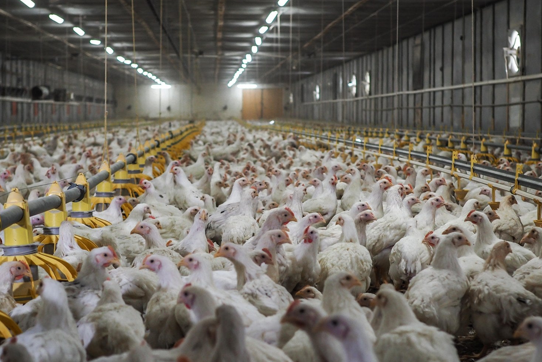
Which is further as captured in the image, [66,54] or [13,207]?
[66,54]

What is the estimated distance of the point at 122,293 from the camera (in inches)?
152

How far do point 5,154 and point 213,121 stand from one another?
35.8 metres

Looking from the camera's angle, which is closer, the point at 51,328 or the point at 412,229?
the point at 51,328

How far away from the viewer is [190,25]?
77.7ft

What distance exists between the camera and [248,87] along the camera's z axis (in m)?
56.9

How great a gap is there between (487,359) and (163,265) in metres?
1.79

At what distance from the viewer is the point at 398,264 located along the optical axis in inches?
201

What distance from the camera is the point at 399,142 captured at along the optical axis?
1446cm

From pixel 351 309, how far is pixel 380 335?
0.25 meters

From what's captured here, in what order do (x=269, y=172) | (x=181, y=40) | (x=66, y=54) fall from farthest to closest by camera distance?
(x=66, y=54) → (x=181, y=40) → (x=269, y=172)

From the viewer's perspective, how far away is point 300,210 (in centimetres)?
691

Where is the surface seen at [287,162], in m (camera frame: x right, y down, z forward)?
(0.31, -0.35, 12.65)

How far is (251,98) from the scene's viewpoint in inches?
2209

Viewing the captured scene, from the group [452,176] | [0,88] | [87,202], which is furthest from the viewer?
[0,88]

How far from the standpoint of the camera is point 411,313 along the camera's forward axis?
3066mm

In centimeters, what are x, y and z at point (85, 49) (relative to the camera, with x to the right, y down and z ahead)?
(-899, -636, 3159)

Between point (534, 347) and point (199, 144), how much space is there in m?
15.8

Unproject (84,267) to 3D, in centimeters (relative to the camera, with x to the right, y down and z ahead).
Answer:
(-107, 50, 368)

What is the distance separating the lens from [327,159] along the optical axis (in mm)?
12030

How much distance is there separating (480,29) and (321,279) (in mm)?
17761

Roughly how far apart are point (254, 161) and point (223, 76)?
4030cm

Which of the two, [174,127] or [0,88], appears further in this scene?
[174,127]
